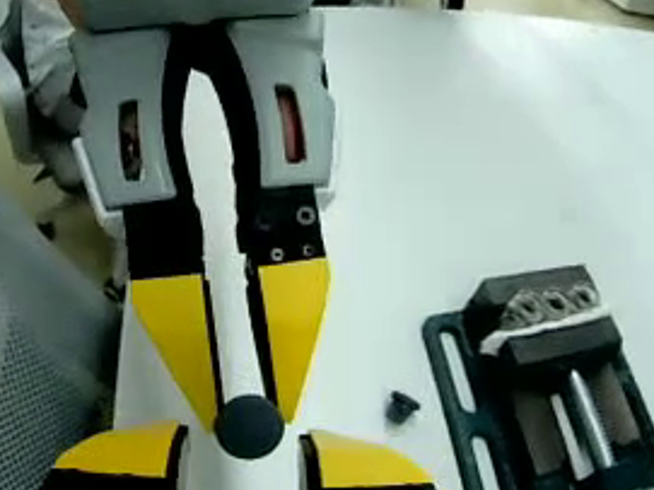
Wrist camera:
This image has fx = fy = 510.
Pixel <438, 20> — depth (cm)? 65.7 centimeters.
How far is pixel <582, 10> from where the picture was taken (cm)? 273.1 centimeters.
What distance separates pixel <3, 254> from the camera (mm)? 235 millimeters.
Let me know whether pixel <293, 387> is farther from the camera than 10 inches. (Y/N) N.
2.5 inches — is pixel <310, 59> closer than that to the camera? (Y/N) N.
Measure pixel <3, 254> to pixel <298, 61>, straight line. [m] 0.195 meters.
